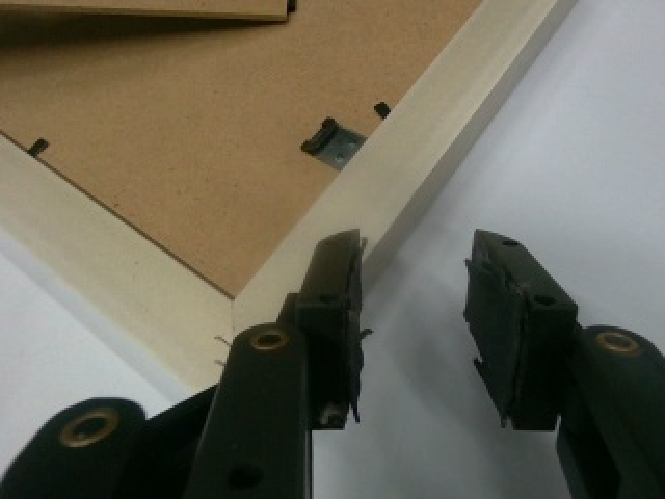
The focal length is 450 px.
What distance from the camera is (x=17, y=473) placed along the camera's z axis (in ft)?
0.171

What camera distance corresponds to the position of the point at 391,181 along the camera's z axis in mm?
113

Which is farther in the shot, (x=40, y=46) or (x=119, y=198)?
(x=40, y=46)

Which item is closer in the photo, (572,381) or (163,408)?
(572,381)

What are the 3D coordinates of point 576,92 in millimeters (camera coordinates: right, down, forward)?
(86, -56, 152)

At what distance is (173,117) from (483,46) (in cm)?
10.6

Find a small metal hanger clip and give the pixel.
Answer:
(333, 140)

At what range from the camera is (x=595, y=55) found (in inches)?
6.23

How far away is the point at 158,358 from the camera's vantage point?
0.329 feet

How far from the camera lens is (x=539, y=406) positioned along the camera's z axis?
0.073 meters

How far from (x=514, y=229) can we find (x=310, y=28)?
0.108 metres

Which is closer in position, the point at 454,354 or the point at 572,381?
the point at 572,381

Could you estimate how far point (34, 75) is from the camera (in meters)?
0.188

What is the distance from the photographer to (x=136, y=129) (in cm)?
16.2

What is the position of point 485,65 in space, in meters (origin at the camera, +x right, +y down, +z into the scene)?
(0.046, -0.055, 0.131)

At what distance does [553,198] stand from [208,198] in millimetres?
105

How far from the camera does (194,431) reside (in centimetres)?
6.9

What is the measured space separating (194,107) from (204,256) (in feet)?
0.221
